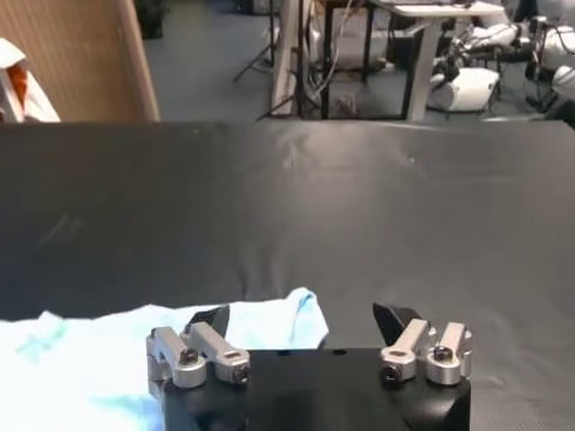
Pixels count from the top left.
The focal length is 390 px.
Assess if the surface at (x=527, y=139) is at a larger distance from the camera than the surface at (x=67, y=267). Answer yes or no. Yes.
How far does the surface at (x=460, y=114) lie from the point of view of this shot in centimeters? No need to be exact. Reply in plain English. That's 259 centimetres.
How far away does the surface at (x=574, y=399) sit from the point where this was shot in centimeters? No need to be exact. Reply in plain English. The camera is 23 centimetres from the surface at (x=574, y=399).
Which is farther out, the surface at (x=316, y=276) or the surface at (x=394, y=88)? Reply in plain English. It would be the surface at (x=394, y=88).
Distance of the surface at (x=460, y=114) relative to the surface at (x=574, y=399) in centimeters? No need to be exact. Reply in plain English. Roughly 269 centimetres.
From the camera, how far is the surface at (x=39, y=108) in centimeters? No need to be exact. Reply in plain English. Maybe 114 centimetres.
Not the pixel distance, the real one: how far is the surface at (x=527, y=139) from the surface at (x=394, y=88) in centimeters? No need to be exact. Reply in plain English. It's about 276 centimetres.
